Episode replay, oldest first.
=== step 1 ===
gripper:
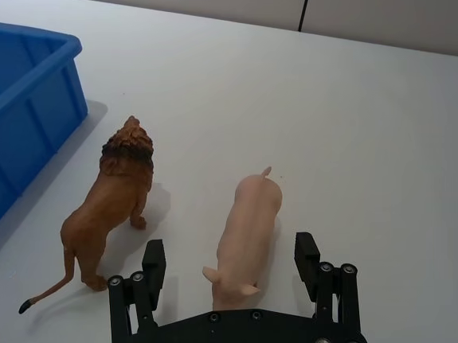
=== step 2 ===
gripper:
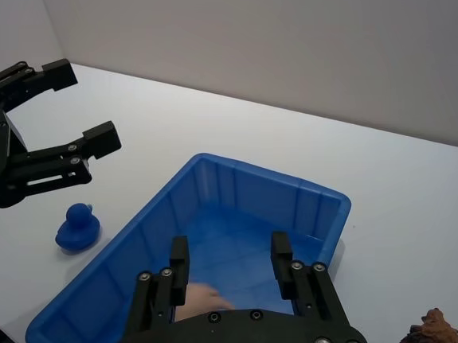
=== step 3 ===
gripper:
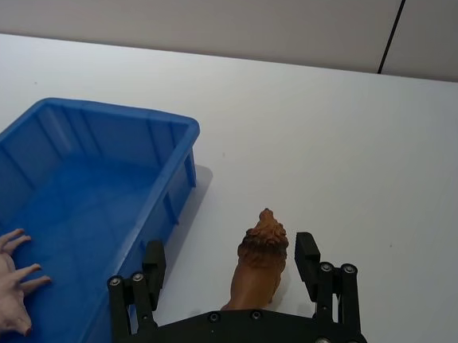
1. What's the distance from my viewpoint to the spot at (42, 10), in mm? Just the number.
557
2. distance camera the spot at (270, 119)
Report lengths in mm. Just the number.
396
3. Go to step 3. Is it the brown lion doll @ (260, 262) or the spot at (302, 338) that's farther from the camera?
brown lion doll @ (260, 262)
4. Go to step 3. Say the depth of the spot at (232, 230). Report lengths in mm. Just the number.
288
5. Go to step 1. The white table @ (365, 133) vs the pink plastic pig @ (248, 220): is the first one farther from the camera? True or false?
true
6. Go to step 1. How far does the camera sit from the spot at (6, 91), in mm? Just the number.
197
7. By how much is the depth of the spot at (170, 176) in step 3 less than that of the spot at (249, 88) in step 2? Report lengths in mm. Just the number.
370
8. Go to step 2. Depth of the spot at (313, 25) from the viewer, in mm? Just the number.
488
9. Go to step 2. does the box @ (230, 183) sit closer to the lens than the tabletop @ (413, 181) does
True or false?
true
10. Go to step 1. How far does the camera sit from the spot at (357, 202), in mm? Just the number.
257
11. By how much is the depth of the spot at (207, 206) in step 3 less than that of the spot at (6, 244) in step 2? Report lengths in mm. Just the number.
69
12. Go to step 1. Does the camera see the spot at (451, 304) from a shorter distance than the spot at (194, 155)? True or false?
true
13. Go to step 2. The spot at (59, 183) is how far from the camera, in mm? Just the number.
196
